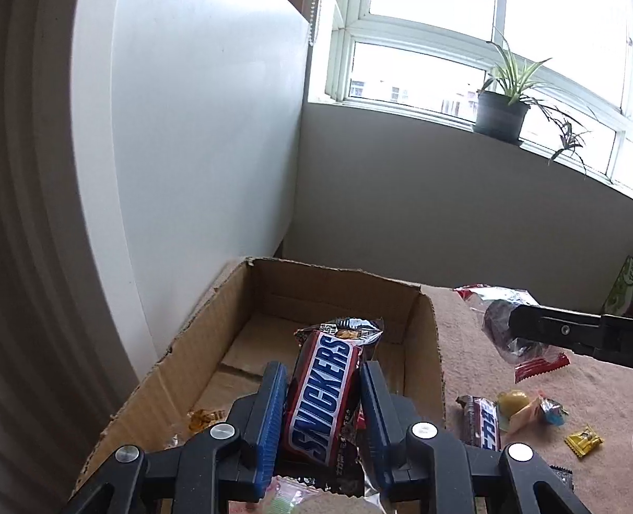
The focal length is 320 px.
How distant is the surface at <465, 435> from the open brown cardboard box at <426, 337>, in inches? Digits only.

3.3

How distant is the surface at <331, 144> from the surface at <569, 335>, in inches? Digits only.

27.5

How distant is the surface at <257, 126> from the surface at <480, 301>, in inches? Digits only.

15.3

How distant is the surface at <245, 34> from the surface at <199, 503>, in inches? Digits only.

16.5

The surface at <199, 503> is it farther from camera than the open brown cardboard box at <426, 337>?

No.

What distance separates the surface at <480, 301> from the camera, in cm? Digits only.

18.0

